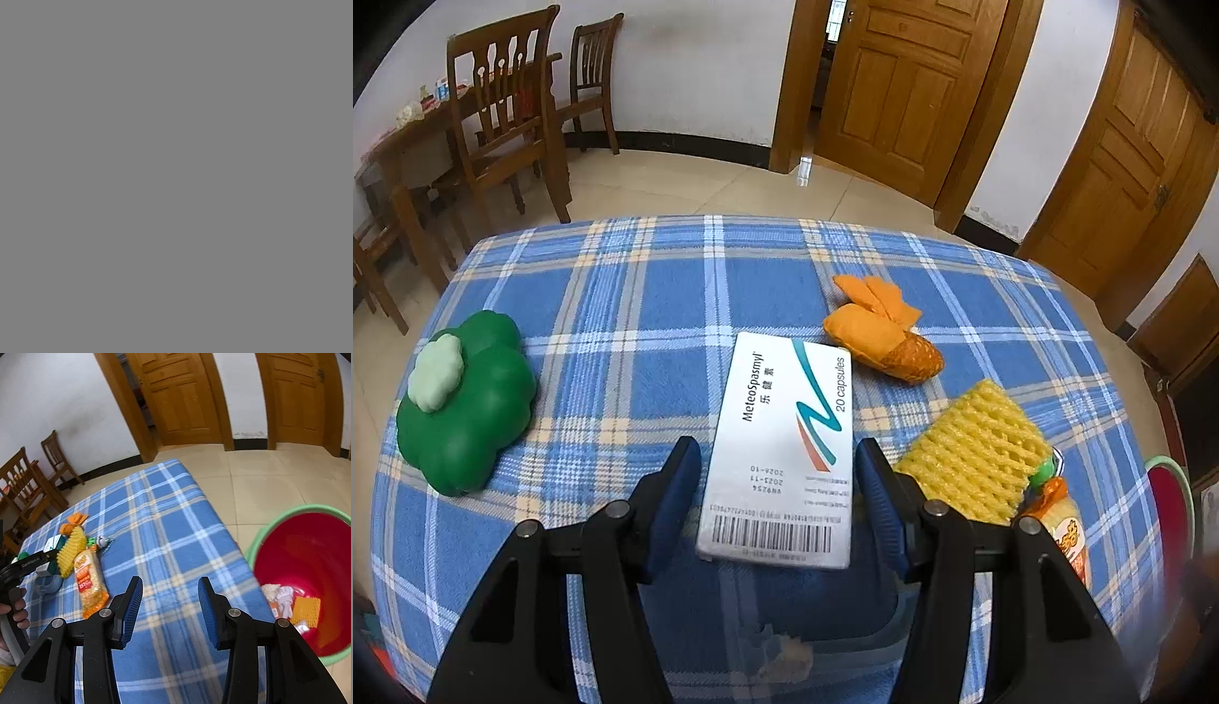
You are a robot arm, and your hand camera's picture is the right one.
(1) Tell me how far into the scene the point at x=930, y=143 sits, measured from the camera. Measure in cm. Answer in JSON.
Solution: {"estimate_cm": 132.0}
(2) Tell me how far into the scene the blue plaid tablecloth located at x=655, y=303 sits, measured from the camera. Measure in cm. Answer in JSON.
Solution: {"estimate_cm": 16.7}
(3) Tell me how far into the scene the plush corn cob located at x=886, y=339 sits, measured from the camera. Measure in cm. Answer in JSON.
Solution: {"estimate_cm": 13.9}
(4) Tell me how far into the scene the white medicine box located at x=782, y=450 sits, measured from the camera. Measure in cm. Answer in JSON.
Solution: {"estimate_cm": 11.1}
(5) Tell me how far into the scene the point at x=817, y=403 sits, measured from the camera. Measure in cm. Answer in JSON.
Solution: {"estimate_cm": 12.4}
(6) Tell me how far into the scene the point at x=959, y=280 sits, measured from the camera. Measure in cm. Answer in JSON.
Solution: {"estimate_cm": 22.1}
